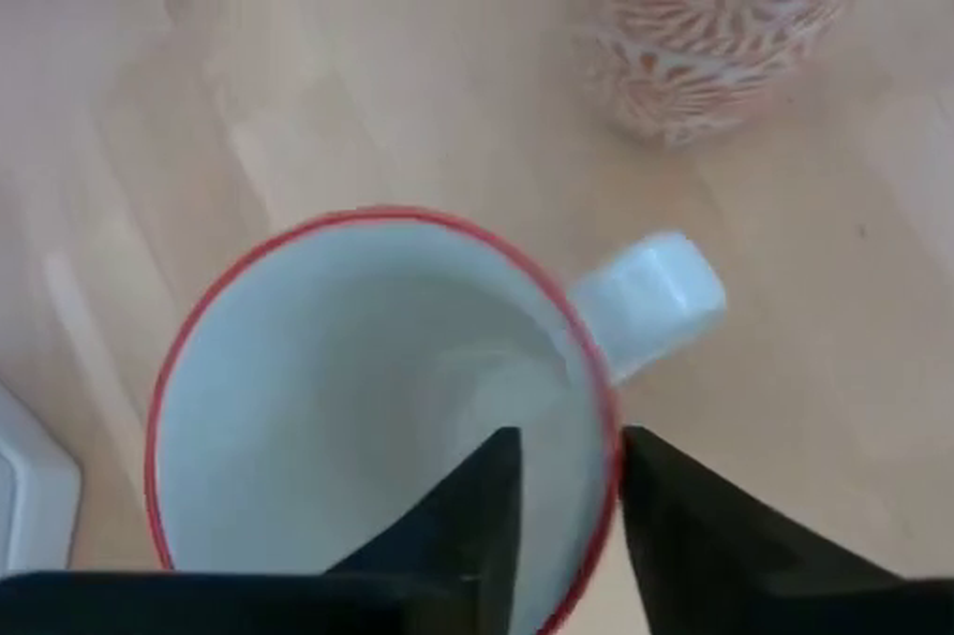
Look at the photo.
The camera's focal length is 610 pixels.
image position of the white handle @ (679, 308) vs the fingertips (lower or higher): higher
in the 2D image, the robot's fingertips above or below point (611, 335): below
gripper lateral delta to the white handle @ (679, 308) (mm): 22 right
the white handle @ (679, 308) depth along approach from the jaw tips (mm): 15
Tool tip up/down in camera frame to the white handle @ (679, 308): up
